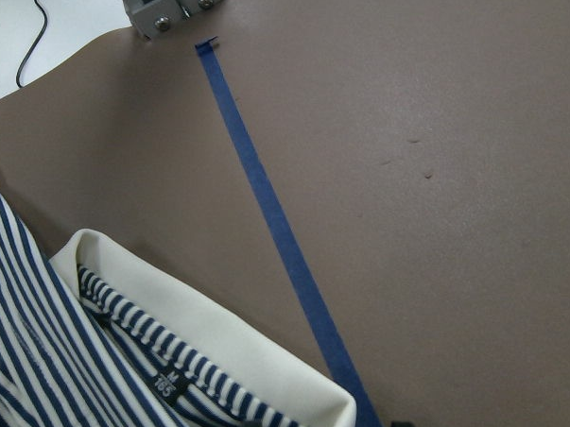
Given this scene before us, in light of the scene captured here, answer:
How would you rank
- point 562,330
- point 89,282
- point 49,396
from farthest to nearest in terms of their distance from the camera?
point 89,282 → point 49,396 → point 562,330

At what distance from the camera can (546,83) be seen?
210 mm

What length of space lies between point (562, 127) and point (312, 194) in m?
0.119

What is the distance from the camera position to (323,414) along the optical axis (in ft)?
0.543

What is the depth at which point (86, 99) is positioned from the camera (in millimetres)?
299

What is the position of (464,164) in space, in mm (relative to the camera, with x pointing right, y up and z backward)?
(84, 23, -203)

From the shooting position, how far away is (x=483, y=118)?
0.211 metres

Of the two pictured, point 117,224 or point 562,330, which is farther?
point 117,224

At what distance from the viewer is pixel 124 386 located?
0.607ft

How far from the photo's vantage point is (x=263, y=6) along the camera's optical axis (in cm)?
29.2

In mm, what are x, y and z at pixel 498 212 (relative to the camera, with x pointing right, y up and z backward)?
(93, 1, -189)

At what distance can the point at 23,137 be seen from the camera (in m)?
0.301

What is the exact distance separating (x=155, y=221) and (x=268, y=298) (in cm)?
8.1

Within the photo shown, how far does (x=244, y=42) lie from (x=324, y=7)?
5.6 centimetres

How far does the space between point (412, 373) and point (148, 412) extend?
0.351ft

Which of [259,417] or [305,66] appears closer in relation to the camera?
[259,417]

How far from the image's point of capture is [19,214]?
0.884ft

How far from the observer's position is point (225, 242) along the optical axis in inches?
8.66

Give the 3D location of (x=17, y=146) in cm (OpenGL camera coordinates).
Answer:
(-18.2, 4.5, -29.8)

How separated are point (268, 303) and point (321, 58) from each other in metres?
0.148

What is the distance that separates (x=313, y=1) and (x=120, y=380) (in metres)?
0.245

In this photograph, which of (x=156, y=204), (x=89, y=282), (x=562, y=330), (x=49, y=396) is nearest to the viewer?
(x=562, y=330)

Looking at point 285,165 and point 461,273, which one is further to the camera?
point 285,165
